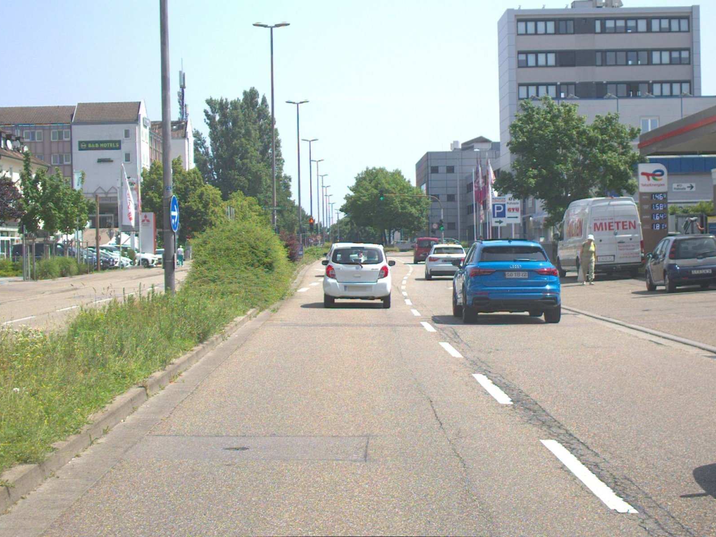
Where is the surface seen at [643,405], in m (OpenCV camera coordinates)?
(2.75, 1.31, 14.74)

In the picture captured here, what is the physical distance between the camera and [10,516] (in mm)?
8353

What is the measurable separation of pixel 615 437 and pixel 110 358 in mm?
5097

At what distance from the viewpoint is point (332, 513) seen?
28.8 feet

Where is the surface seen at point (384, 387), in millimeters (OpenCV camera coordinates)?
(282, 1276, 16502)

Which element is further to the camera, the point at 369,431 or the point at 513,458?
the point at 369,431

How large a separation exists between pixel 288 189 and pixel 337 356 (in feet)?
136

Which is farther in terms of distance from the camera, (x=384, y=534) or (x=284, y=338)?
(x=284, y=338)

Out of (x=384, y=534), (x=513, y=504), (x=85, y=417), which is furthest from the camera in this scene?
(x=85, y=417)

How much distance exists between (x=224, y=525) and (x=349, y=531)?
2.29 feet

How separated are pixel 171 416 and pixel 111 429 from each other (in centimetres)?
185

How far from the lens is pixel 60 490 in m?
9.47

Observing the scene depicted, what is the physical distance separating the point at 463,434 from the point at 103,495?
391cm

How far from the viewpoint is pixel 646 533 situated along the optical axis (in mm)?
8276

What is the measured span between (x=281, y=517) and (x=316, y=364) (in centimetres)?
1095

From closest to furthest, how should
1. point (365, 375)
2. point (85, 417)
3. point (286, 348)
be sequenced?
point (85, 417), point (365, 375), point (286, 348)

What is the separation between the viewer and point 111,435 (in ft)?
38.7

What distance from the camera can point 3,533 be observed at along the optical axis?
26.5 ft

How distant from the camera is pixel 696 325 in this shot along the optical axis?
2775cm

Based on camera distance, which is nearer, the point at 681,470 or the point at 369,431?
the point at 681,470

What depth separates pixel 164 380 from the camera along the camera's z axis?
15815 mm

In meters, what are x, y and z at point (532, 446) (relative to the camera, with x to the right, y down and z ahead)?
(1.35, 1.37, 11.85)

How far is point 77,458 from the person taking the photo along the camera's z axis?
10405mm
